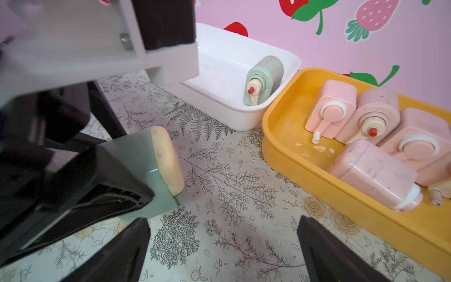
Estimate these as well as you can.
Which side should I shove the pink sharpener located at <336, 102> from, right or left, so it slides out of the frame across the closer side edge?
[a] left [b] right
Answer:
[a] left
If I crop the image to keep only what lies left of the gripper, will the pink sharpener still be in the crop?
[a] yes [b] no
Answer:
[b] no
If something struck the yellow tray located at <393, 227> on its right as seen in the photo, would the yellow tray located at <393, 227> move toward the edge or the middle of the frame?
[a] the edge [b] the middle
Answer:
[b] the middle
